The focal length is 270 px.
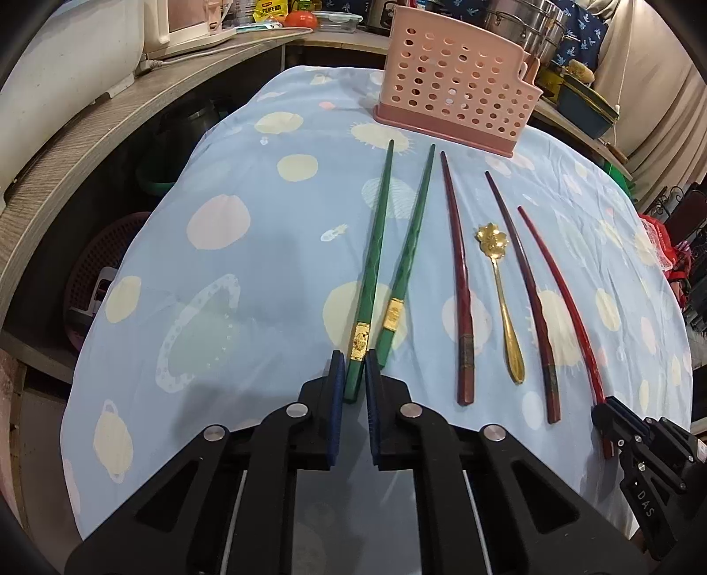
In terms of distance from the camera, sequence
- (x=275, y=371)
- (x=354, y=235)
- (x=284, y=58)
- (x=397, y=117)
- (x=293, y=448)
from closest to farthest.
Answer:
(x=293, y=448) → (x=275, y=371) → (x=354, y=235) → (x=397, y=117) → (x=284, y=58)

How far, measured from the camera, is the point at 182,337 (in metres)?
0.122

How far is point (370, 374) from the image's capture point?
10.2cm

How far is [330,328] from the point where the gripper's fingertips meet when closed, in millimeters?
20

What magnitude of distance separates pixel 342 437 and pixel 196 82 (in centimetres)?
36.8

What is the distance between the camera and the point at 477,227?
195mm

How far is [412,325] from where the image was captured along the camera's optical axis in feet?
0.481

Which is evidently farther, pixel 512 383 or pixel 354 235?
pixel 354 235

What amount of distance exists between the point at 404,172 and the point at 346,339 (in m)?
0.157

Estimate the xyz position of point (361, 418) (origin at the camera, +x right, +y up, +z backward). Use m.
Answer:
(0.003, -0.061, -0.116)

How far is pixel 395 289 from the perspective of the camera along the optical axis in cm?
15.4

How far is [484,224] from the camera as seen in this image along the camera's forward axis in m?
0.198

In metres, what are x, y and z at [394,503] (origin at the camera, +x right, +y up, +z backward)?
(0.019, -0.099, -0.095)

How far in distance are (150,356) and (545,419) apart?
0.759 feet

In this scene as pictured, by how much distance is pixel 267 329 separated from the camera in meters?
0.133

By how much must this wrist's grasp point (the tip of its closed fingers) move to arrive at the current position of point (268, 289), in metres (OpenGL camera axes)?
(-0.047, 0.034, -0.014)

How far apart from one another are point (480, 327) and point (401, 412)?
10.1 cm

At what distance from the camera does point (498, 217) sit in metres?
0.206

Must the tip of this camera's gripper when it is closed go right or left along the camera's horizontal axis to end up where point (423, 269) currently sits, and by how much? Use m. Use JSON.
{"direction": "right", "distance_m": 0.044}

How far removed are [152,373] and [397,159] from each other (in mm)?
246

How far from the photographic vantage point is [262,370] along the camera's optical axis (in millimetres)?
122

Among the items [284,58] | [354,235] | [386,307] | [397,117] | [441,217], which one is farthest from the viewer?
[284,58]

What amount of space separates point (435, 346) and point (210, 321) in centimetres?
12.2

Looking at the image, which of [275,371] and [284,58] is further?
[284,58]

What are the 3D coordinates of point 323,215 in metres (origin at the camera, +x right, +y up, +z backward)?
(-0.020, 0.048, -0.178)

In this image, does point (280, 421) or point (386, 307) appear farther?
point (386, 307)

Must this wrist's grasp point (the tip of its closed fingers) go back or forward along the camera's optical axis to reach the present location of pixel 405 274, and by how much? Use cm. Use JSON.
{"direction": "forward", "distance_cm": 3.0}
